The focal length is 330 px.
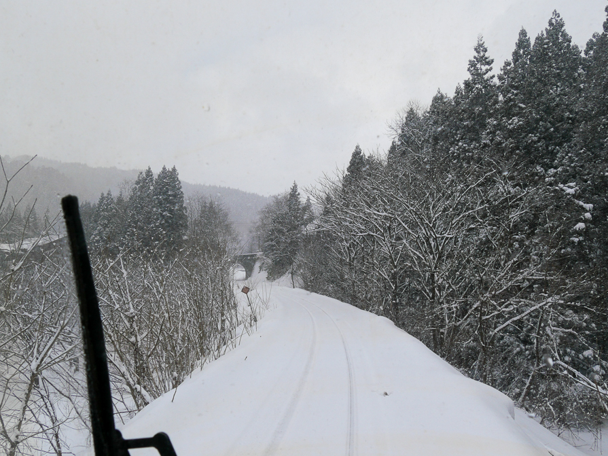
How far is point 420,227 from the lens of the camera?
12.5 m

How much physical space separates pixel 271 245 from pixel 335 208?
31.3m

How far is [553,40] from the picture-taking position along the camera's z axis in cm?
1993

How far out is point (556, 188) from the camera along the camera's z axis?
14521mm

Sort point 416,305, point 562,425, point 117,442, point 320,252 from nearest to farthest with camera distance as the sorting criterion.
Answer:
1. point 117,442
2. point 562,425
3. point 416,305
4. point 320,252

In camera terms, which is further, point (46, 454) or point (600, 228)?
point (600, 228)

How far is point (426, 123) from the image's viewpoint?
86.6 ft

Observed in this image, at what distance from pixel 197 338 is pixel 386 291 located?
1071 cm

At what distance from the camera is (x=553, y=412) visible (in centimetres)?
986

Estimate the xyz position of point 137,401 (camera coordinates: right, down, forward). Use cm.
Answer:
(-246, 258, 502)

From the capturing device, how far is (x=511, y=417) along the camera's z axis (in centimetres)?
440

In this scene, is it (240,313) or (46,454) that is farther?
(240,313)

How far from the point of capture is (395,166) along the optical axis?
16.9 metres

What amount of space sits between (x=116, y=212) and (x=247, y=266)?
151 ft

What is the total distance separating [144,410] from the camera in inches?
168

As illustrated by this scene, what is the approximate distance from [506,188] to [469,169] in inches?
70.3

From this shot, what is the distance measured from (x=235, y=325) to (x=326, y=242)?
65.0 feet

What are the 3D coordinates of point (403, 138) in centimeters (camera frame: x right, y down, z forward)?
(714, -643, 2362)

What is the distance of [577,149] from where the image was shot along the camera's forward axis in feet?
50.7

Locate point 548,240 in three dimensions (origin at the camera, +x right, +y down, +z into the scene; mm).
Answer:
(9087, 475, 12103)

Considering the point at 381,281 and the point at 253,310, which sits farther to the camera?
the point at 381,281

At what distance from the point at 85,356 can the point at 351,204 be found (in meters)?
16.3

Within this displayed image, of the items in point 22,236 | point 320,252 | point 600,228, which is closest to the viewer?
point 22,236
